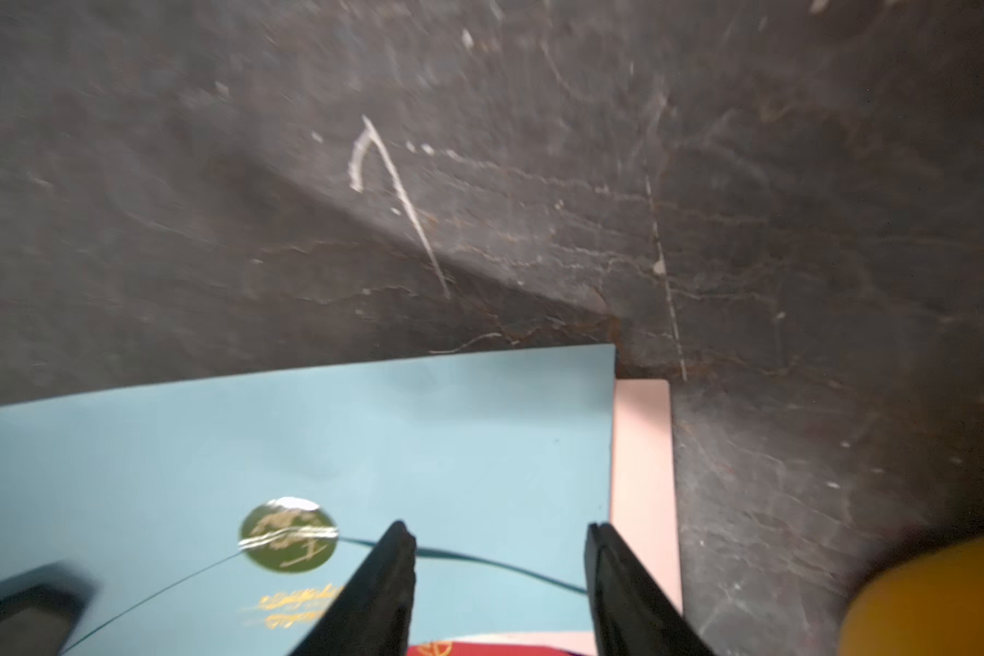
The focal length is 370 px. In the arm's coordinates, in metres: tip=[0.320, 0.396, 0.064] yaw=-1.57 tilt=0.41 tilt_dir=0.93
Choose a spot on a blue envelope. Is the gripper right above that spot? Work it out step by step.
Blue envelope: pixel (464, 445)
Where the gripper would land: (549, 447)
Gap right in the image ≈ -0.034 m
Gap up in the image ≈ -0.005 m
Image right, in the arm's axes = (cos(yaw), sin(yaw)) = (cos(-1.57), sin(-1.57)) = (0.001, -1.000)
Image up, in the arm's axes = (-sin(yaw), cos(yaw)) = (1.000, 0.001)
Move = gap right × image right + gap up × image up = -0.034 × (0.001, -1.000) + (-0.005) × (1.000, 0.001) = (-0.005, 0.034) m
Goal = tip + move = (0.320, 0.396) + (-0.005, 0.034) = (0.315, 0.430) m
Distance to move = √((-0.005)² + 0.034²) = 0.034 m
Lined up (within 0.02 m)? 0.034 ≥ 0.02, so no
